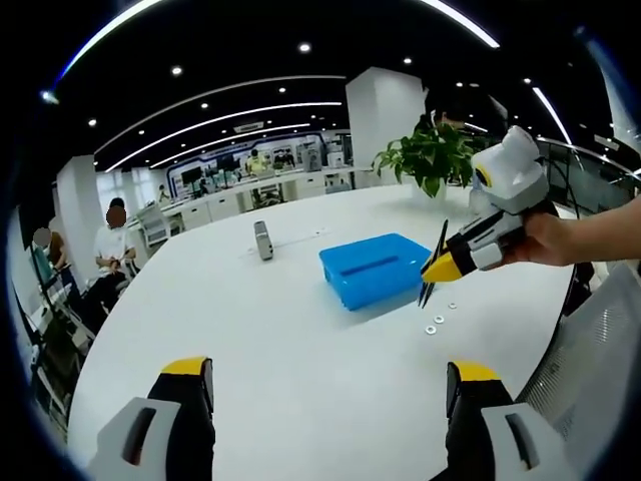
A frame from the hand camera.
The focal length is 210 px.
I'd like to know how much farther the spot at pixel 216,124 is than the spot at pixel 398,131 from where the camera is.
[a] 7.0 ft [b] 3.9 ft
[b] 3.9 ft
Tell me whether the spot at pixel 192,187 is closer to the camera than the spot at pixel 378,361.
[a] No [b] Yes
[a] No
Is the gap between the camera and the spot at pixel 398,385 smaller than 1 ft?
[a] No [b] Yes
[b] Yes
How far from the spot at pixel 378,361 is the spot at pixel 371,126?
[a] 22.3 ft [b] 11.0 ft
[b] 11.0 ft
Depth of the spot at pixel 371,126 from the viewer?
[a] 4.6 ft [b] 9.0 ft [c] 2.4 ft
[b] 9.0 ft
Quick sanity check: the spot at pixel 240,356 more than 0.48 ft out from the camera?
[a] Yes [b] No
[a] Yes
Distance of the spot at pixel 398,385 relative to the spot at pixel 240,356?
[a] 0.2 ft [b] 0.7 ft [c] 0.3 ft
[b] 0.7 ft
